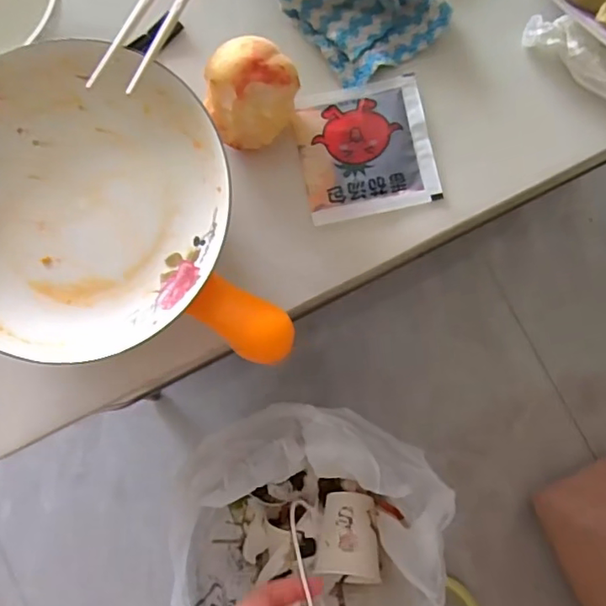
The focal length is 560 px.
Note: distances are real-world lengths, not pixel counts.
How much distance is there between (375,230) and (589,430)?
2.007 feet

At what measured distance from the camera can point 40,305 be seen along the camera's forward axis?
12.58 inches

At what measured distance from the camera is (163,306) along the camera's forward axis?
31.2 cm

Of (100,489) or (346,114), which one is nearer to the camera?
(346,114)

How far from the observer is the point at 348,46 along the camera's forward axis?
0.383 m

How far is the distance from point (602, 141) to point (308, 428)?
33.5cm

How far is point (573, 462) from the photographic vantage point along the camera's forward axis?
80.4 cm

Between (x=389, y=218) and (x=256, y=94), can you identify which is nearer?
(x=256, y=94)

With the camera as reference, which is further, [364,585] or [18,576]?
[18,576]

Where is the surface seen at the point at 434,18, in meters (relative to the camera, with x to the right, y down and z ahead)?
(0.088, -0.189, 0.376)

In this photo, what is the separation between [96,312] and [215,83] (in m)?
0.150

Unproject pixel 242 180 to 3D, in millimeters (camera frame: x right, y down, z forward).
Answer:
(-40, -82, 379)

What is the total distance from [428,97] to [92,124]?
0.221 metres

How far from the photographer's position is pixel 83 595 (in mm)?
777

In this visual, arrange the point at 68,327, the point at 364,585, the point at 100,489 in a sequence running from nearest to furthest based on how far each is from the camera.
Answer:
the point at 68,327
the point at 364,585
the point at 100,489

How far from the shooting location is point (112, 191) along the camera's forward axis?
330 mm

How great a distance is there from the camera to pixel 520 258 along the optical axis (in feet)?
2.719

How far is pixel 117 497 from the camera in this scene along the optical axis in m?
0.786

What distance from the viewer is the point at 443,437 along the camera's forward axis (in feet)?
2.715

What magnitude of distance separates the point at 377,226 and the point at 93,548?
654 millimetres

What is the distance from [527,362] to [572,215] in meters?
0.231

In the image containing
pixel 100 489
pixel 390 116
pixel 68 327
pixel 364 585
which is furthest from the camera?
pixel 100 489

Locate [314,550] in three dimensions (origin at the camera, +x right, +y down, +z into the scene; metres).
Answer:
(0.012, 0.270, 0.616)
